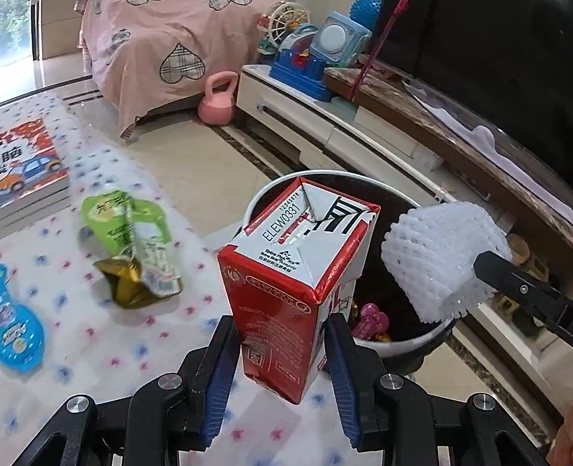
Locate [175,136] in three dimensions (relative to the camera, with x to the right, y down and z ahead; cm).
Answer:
(-48.7, -42.7, 129.3)

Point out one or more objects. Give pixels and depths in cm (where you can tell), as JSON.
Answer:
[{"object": "net", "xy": [440, 257]}, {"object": "bin", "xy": [266, 198]}, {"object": "pink kettlebell", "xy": [217, 100], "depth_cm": 134.0}, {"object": "green snack wrapper", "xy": [133, 244], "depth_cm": 19.9}, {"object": "flowered tablecloth", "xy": [38, 393], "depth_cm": 13.8}, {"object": "blue bottle-shaped pack", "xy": [12, 321], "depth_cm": 15.2}]

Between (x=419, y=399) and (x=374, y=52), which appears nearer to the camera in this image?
(x=419, y=399)

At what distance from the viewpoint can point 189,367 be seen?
0.271ft

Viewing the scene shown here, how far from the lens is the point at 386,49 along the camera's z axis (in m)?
0.945

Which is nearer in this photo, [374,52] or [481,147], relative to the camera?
[481,147]

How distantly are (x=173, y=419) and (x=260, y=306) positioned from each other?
3.8cm

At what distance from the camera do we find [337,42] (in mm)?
1040

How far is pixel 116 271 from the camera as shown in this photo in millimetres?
185

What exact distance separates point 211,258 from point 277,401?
0.406ft

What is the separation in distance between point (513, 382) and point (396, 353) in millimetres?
924

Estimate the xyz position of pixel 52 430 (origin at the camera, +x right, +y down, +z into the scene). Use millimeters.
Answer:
(-52, 44, 46)

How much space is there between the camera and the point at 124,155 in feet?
1.094

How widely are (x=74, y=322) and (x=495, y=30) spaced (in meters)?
1.137

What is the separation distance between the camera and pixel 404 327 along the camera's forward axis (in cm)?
30.8

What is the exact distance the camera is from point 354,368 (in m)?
0.081

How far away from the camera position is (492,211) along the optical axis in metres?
0.762

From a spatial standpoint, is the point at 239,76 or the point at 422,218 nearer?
the point at 422,218
